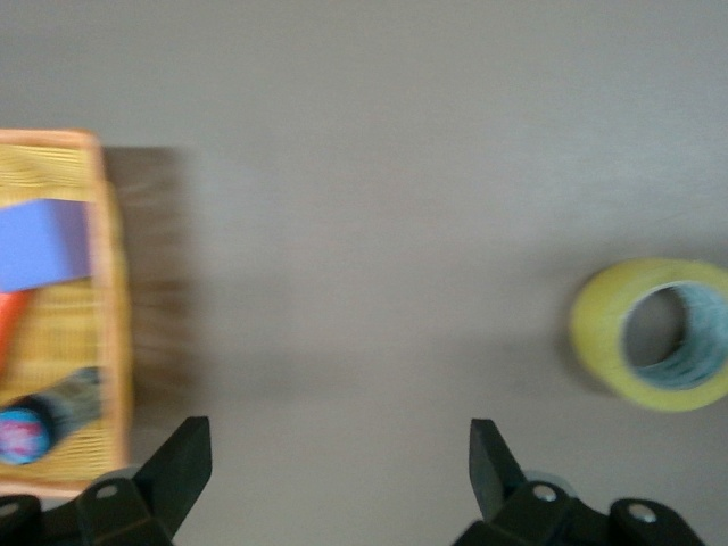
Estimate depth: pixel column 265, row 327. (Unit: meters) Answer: 0.381 metres
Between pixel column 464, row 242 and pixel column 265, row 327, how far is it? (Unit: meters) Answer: 0.183 metres
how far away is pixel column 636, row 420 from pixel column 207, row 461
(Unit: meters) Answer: 0.353 metres
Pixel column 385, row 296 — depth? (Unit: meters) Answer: 0.370 metres
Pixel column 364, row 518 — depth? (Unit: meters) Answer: 0.393 metres
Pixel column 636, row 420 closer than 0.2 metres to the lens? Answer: no
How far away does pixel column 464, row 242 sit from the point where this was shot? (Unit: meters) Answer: 0.359 metres
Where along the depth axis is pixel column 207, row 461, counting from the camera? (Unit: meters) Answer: 0.152 metres
